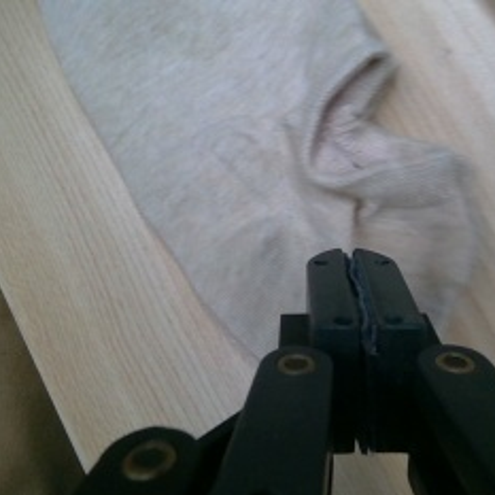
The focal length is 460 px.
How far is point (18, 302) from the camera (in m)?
0.153
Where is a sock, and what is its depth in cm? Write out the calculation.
Position in the image: (211, 139)
Edges: (146, 222), (391, 65)
Span in pixels = √((391 - 146)² + (222 - 65)²) = 291 px
True span ≈ 8.8 cm
Depth = focal length × true span / span in pixels = 460 × 8.8 / 291 = 13.9 cm
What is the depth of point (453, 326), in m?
0.126
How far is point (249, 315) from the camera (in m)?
0.136
